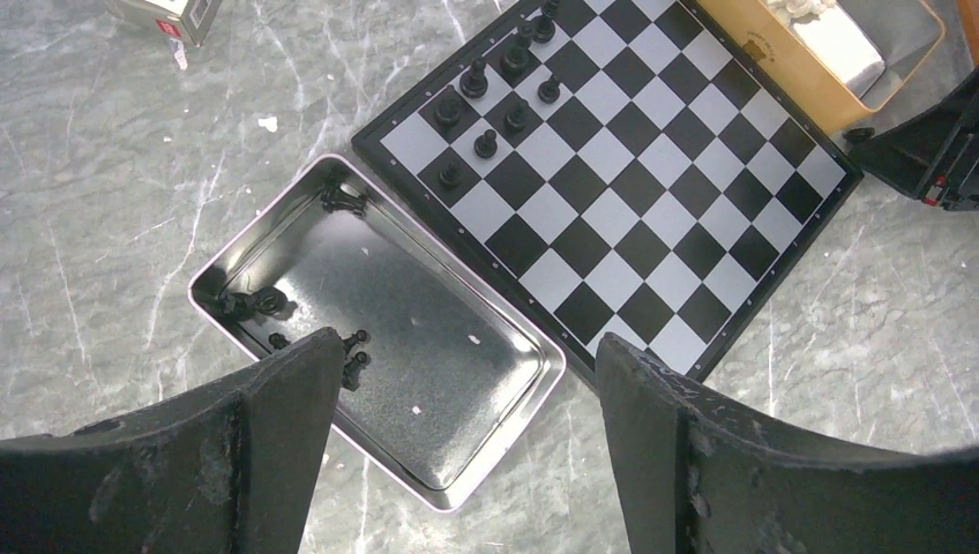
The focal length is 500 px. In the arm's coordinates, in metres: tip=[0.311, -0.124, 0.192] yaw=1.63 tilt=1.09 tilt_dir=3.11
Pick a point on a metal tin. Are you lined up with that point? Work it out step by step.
Metal tin: at (463, 372)
Spot straight below the gripper: (428, 360)
Gap right in the image ≈ 0.024 m
Gap up in the image ≈ -0.007 m
Image right, in the arm's axes = (cos(yaw), sin(yaw)) = (cos(1.63), sin(1.63)) = (-0.059, 0.998)
Image up, in the arm's axes = (-sin(yaw), cos(yaw)) = (-0.998, -0.059)
Move = gap right · image right + gap up · image up = 0.024 · (-0.059, 0.998) + (-0.007) · (-0.998, -0.059) = (0.006, 0.024) m
Target = tip + move = (0.311, -0.124) + (0.006, 0.024) = (0.317, -0.100) m
Distance to move = √(0.006² + 0.024²) = 0.025 m
Lined up (within 0.02 m)? 0.025 ≥ 0.02, so no
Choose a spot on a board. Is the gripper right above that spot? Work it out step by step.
Board: at (641, 212)
Spot straight below the gripper: (428, 360)
Gap right in the image ≈ 0.146 m
Gap up in the image ≈ 0.106 m
Image right, in the arm's axes = (cos(yaw), sin(yaw)) = (cos(1.63), sin(1.63)) = (-0.059, 0.998)
Image up, in the arm's axes = (-sin(yaw), cos(yaw)) = (-0.998, -0.059)
Move = gap right · image right + gap up · image up = 0.146 · (-0.059, 0.998) + 0.106 · (-0.998, -0.059) = (-0.114, 0.139) m
Target = tip + move = (0.311, -0.124) + (-0.114, 0.139) = (0.197, 0.015) m
Distance to move = √((-0.114)² + 0.139²) = 0.180 m
Lined up (within 0.02 m)? 0.180 ≥ 0.02, so no
